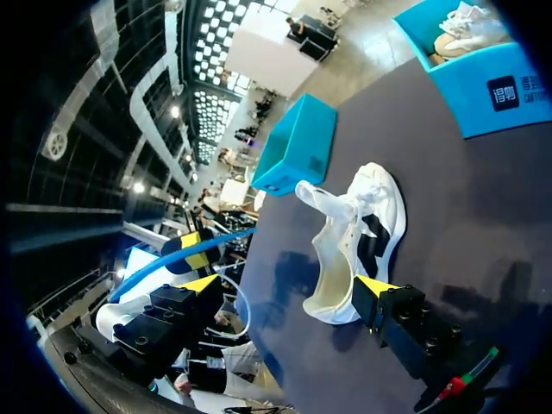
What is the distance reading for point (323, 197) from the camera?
0.749 feet

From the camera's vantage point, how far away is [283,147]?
0.885 meters

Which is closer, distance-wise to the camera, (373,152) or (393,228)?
(393,228)

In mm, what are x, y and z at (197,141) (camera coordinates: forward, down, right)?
(6764, -3091, -3930)

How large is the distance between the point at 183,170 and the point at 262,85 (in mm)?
4647

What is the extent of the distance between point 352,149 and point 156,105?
6921 mm

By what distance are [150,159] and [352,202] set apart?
7.388m

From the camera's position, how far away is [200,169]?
6707 mm

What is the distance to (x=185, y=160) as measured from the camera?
6.626m

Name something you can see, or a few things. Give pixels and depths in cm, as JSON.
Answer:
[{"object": "floppy tongue", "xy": [322, 200], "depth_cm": 22.5}]

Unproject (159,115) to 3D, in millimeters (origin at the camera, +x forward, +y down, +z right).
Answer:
(4600, -3476, -4600)

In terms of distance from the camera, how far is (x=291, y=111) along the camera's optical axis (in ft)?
2.131

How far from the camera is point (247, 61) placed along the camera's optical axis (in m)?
4.112

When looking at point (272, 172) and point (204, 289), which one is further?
point (272, 172)

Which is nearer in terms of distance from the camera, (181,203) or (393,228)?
(393,228)

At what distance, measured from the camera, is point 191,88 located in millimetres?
5295

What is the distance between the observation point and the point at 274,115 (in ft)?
18.933

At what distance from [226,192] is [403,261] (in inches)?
121.14
